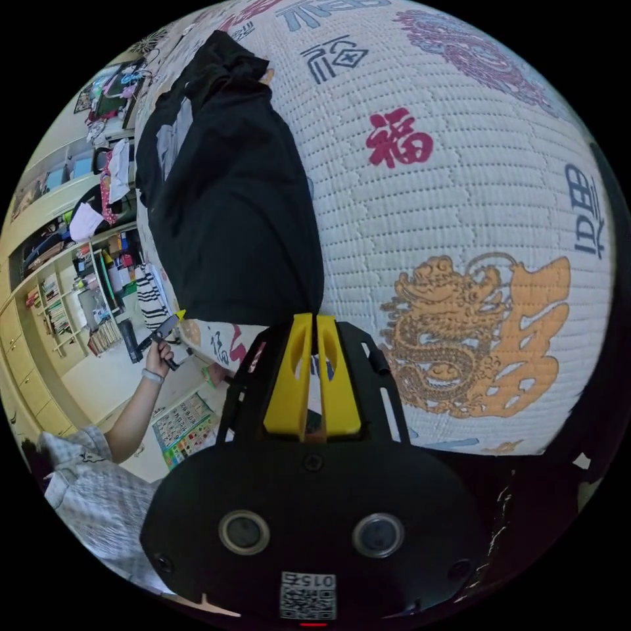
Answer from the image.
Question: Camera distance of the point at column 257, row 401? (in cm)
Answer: 6.6 centimeters

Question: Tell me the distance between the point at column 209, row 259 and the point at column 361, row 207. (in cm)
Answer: 19.1 centimeters

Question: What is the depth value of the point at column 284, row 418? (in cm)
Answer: 6.1 centimeters

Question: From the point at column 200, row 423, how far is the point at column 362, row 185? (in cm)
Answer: 167.1 centimeters

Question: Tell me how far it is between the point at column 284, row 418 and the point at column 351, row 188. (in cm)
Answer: 12.3 centimeters

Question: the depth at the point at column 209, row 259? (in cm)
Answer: 20.2 centimeters

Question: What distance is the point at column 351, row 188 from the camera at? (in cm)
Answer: 9.4 centimeters

